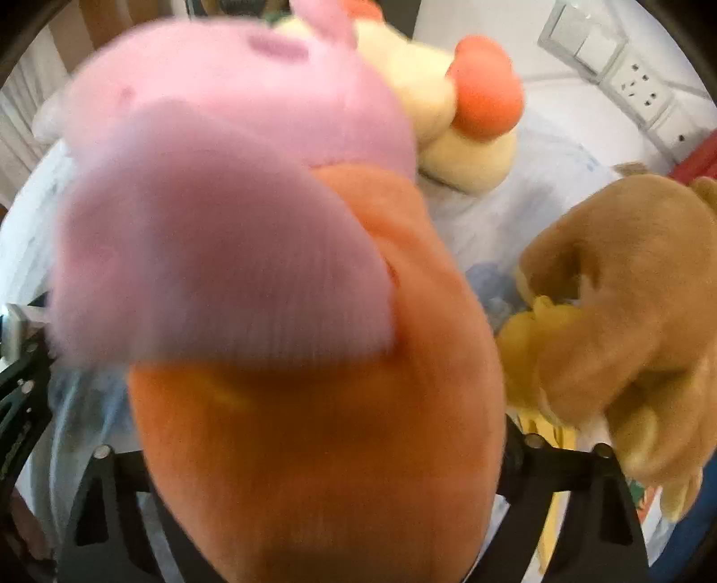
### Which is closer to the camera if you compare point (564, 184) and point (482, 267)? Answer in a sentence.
That's point (482, 267).

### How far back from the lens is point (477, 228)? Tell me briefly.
Roughly 15.4 cm from the viewpoint.

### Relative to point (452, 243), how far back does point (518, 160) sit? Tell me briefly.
3.3 cm more distance.

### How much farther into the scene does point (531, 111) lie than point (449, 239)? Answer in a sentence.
Point (531, 111) is 7.0 cm farther back.

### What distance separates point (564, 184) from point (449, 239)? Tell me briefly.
Close to 16.3 cm.

